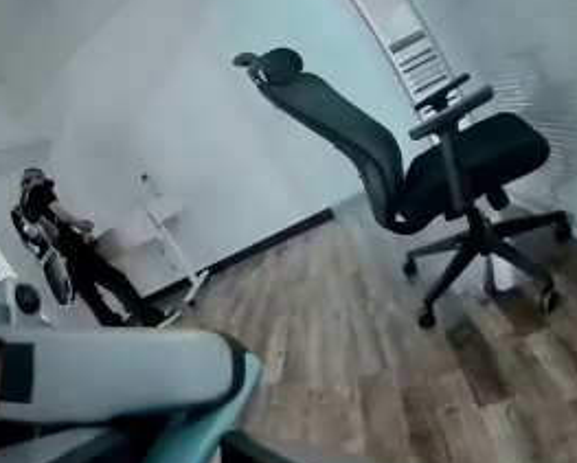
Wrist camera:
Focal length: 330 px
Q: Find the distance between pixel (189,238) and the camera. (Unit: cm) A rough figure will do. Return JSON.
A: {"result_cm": 286}
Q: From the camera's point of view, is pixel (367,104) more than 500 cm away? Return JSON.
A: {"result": false}
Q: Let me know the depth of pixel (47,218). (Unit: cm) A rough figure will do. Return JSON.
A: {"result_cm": 200}
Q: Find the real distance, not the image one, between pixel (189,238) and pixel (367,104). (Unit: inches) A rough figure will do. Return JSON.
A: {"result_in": 71}
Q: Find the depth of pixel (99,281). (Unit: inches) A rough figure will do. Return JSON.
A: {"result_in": 92}
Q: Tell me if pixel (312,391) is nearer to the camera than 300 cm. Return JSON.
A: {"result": true}
